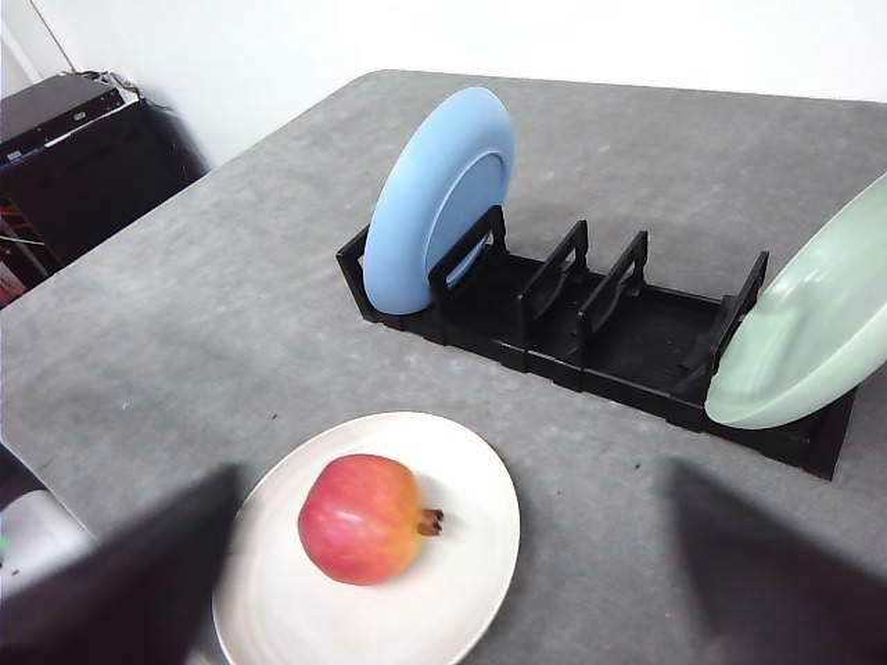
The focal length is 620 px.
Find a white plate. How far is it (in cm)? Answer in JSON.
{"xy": [282, 613], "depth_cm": 39.5}
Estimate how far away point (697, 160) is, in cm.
66.6
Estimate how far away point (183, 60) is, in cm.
146.9
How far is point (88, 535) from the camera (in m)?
0.492
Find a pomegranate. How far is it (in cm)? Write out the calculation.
Position in the image: (365, 520)
Edges: (318, 565), (411, 472)
Size in the image = sqrt((411 - 318)**2 + (565 - 472)**2) = 132 px
Real size ~ 7.8 cm
Depth = focal length * real size / size in the image = 620 * 7.8 / 132 = 36.6 cm
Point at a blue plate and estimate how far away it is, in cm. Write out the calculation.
Position in the image: (451, 172)
Edges: (367, 293), (502, 107)
Size in the image = sqrt((502 - 367)**2 + (293 - 107)**2) = 230 px
Real size ~ 18.1 cm
Depth = focal length * real size / size in the image = 620 * 18.1 / 230 = 48.8 cm
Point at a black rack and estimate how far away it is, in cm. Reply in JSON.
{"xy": [611, 335], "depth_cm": 50.3}
